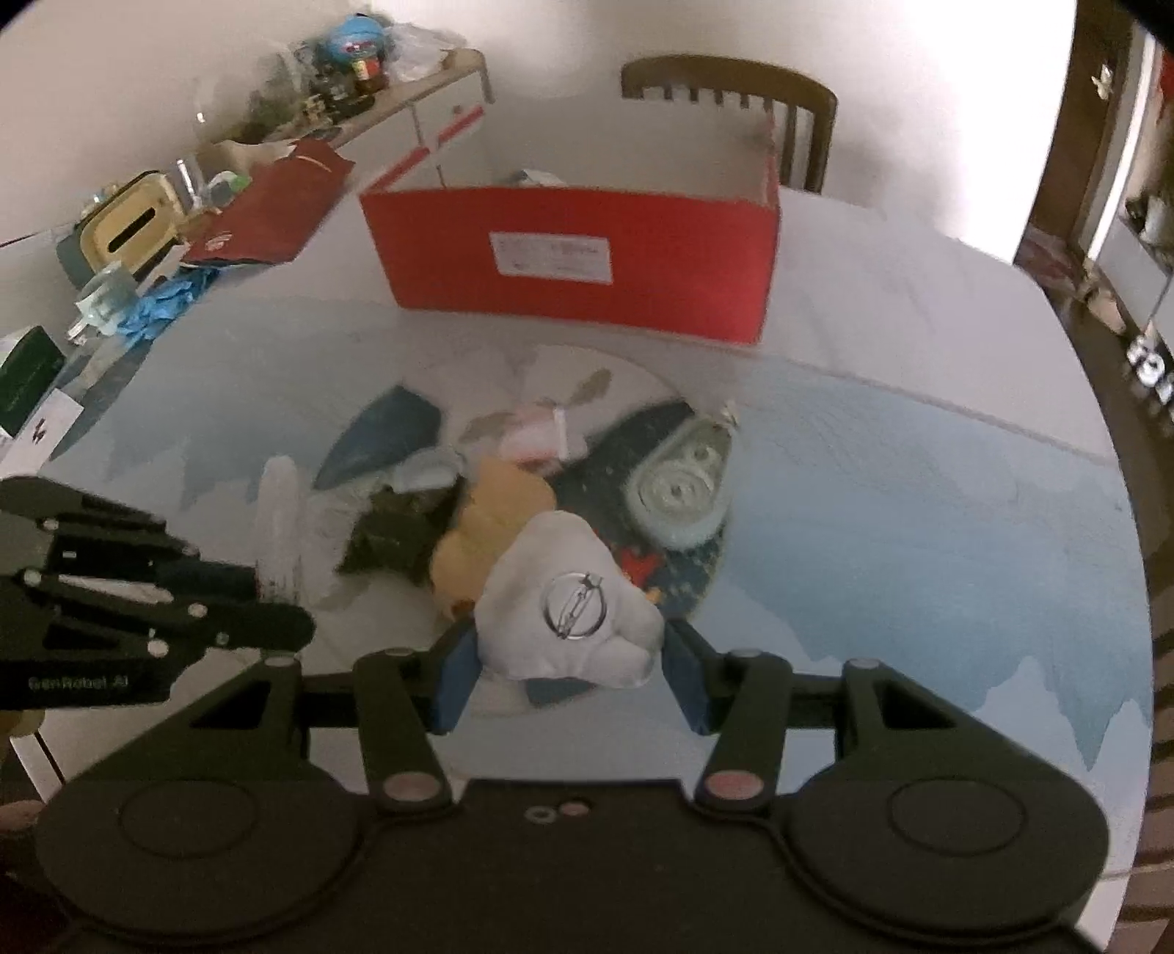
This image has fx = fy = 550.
In terms of actual size, which is smaller: the white plush or the red box @ 658,233?

the white plush

To put the red box @ 658,233 at the white plush, which way in the frame must it move? Answer with up or down.

down

Depth relative to the camera, the white plush vs the red box @ 658,233: closer or farther?

closer

